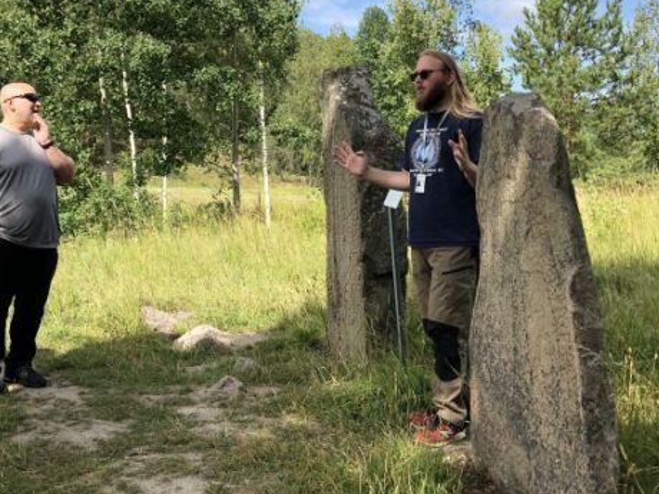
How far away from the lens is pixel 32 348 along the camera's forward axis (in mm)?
5250

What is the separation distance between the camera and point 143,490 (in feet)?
11.5

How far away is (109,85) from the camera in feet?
42.3

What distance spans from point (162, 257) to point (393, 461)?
22.2 feet

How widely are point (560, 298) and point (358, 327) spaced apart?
2.72 metres

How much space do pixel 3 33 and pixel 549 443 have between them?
12257 mm

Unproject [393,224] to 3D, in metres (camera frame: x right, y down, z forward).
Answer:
(0.49, -0.18, 5.48)

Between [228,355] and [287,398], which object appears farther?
[228,355]

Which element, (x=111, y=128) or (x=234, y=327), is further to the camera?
(x=111, y=128)

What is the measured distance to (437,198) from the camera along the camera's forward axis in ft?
12.9

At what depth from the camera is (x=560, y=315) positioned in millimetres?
2979

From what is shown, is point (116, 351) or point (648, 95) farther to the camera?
point (648, 95)

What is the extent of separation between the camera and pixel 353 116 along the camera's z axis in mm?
5632

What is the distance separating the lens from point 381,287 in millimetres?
5619

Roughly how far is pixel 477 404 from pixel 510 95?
1542 mm

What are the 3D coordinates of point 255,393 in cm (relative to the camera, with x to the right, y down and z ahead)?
(-54, 106, 509)

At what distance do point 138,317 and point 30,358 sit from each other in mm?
1864

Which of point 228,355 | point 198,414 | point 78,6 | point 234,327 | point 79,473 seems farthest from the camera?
point 78,6

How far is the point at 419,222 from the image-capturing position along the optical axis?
4031mm

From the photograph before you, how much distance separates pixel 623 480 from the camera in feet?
10.8

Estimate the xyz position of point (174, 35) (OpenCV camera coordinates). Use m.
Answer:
(-3.13, -4.27, 13.63)

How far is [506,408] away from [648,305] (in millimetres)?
3552

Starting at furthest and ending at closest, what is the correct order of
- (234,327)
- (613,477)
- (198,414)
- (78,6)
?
(78,6), (234,327), (198,414), (613,477)
